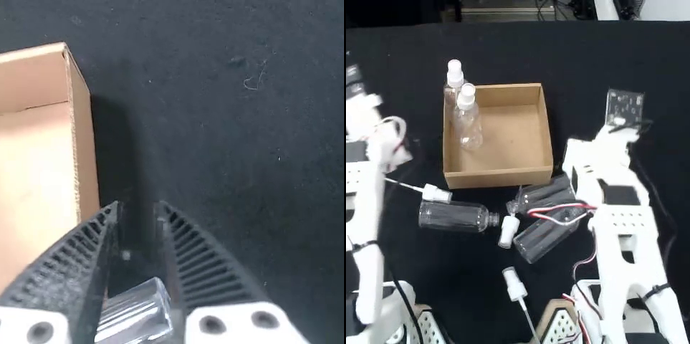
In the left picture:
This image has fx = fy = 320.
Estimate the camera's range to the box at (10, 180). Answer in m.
0.228 m
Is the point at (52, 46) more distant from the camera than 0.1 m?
Yes
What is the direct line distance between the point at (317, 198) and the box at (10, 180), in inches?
8.1 in
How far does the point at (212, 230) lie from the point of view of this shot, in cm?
20.5 cm
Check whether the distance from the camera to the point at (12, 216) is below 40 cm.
Yes
